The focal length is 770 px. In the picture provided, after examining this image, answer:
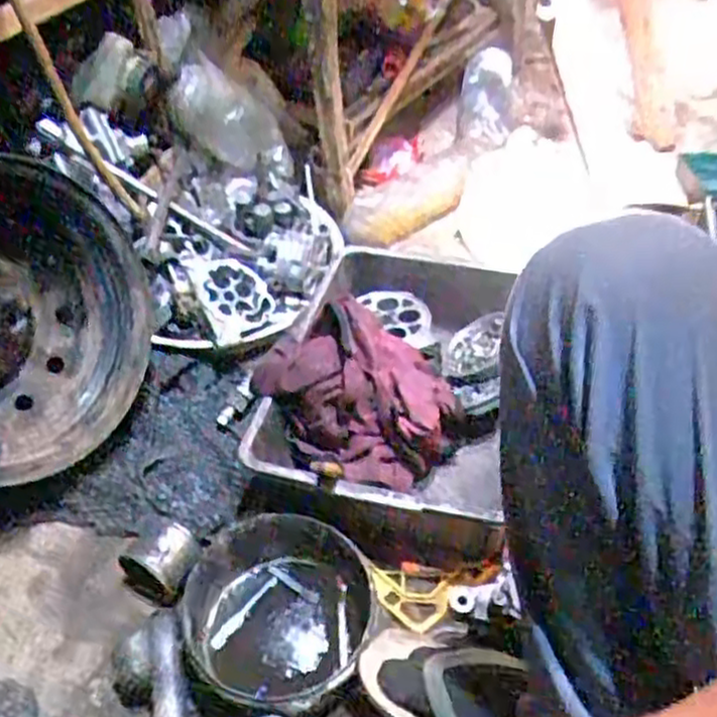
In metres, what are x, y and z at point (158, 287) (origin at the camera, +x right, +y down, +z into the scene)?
(-0.269, -0.095, 1.026)

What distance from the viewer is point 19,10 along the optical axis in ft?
2.775

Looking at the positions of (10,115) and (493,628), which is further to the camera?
(10,115)

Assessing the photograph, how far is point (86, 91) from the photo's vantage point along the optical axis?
1.059 m

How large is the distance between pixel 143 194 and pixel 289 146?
9.67 inches

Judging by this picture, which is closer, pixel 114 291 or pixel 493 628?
pixel 493 628

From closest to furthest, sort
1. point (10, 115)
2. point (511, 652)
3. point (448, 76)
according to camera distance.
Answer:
point (511, 652) → point (10, 115) → point (448, 76)

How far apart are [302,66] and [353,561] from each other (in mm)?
677

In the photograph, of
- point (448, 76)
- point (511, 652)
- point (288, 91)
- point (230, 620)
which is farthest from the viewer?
point (448, 76)

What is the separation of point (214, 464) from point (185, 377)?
0.452 ft

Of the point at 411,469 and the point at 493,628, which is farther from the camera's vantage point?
the point at 411,469

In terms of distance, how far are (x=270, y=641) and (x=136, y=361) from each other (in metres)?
0.408

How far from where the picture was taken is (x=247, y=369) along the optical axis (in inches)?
40.56

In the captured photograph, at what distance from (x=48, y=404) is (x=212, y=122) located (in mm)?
513

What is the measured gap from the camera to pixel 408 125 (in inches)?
63.66

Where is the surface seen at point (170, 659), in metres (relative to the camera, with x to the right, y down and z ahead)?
(-0.174, 0.279, 0.704)

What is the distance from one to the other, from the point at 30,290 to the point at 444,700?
688 millimetres

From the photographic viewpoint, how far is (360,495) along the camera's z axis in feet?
2.559

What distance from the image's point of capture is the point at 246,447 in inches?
32.30

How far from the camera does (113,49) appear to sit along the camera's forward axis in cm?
100.9

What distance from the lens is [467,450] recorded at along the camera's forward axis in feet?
2.941

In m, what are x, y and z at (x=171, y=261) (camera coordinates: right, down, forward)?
(-0.256, -0.133, 1.045)

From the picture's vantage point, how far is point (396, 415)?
86.3 cm
